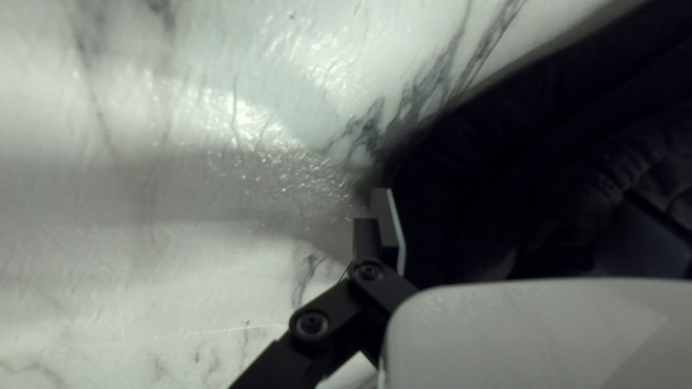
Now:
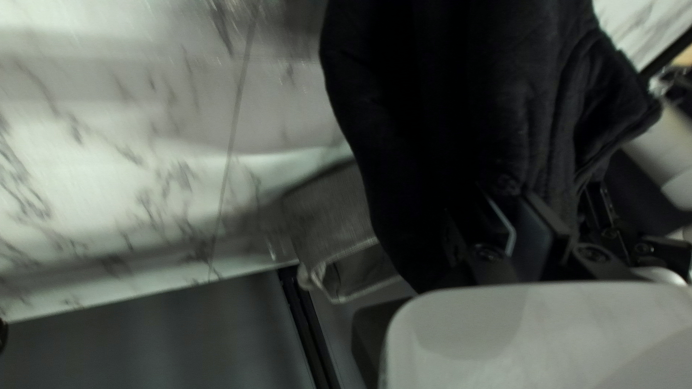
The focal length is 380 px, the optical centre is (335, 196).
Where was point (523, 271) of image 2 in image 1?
on the gripper
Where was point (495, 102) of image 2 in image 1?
moved
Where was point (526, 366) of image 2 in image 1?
on the gripper
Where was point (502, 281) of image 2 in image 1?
on the gripper
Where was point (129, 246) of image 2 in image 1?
out of view
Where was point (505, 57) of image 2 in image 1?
moved
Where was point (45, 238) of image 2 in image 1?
out of view
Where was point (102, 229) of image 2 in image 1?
out of view
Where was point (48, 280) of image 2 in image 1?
out of view
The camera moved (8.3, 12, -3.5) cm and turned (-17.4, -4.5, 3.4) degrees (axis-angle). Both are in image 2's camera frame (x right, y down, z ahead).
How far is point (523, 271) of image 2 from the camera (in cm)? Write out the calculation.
Match in image 1: it moves with the camera, so can't triangulate
Estimated depth ≈ 12.8 cm
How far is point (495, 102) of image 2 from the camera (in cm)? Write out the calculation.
Match in image 1: it moved, so can't triangulate
Estimated depth ≈ 14.6 cm
